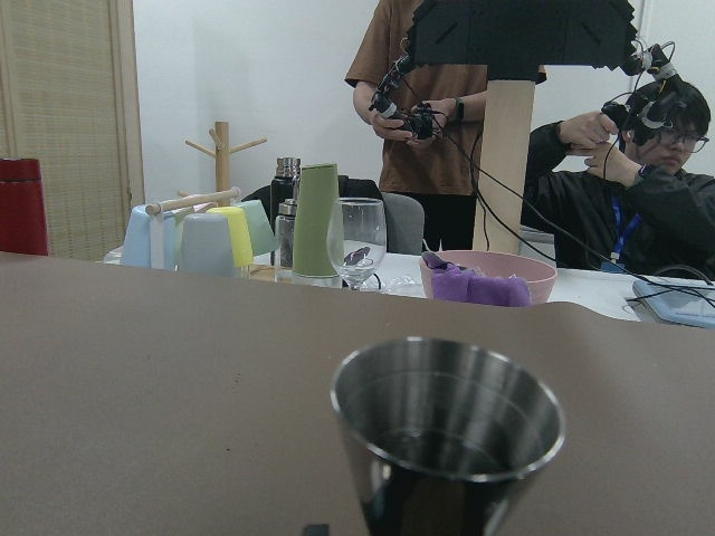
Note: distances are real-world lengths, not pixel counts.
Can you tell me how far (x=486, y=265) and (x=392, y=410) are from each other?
70.2cm

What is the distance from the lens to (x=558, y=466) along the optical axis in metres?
0.28

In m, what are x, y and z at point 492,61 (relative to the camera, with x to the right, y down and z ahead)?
(0.270, -0.422, 1.048)

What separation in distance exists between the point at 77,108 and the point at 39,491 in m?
1.70

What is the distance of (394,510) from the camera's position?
0.462 ft

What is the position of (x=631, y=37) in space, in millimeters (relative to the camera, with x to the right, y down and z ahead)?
(526, -449, 994)

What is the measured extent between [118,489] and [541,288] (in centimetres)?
57.4

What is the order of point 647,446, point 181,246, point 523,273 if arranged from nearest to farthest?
point 647,446
point 181,246
point 523,273

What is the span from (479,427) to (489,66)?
1.02m

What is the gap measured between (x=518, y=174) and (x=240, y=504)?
3.219 ft

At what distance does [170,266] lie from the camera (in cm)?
72.9

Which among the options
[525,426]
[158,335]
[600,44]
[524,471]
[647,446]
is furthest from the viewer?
[600,44]

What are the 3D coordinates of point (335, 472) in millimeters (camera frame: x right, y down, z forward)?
(-12, 103, 266)

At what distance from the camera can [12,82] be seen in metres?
1.42

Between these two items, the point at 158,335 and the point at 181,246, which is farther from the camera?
the point at 181,246

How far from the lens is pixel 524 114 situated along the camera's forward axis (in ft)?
3.47

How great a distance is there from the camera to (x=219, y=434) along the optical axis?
0.967 feet

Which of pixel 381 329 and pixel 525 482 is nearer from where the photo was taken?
pixel 525 482

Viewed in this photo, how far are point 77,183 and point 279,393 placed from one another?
1623 mm

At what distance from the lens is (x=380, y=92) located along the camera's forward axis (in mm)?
1271

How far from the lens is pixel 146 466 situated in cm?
26.6

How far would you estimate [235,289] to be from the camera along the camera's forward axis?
1.866ft
